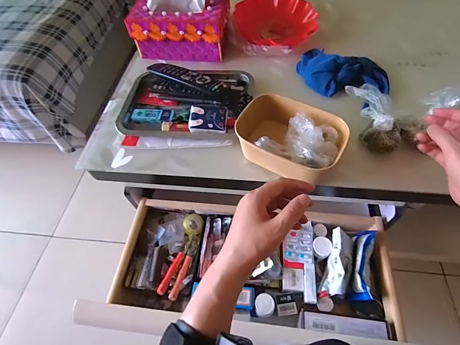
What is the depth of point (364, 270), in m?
0.53
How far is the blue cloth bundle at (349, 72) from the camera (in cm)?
54.9
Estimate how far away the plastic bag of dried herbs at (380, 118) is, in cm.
46.7
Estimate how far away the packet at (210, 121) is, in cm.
48.3
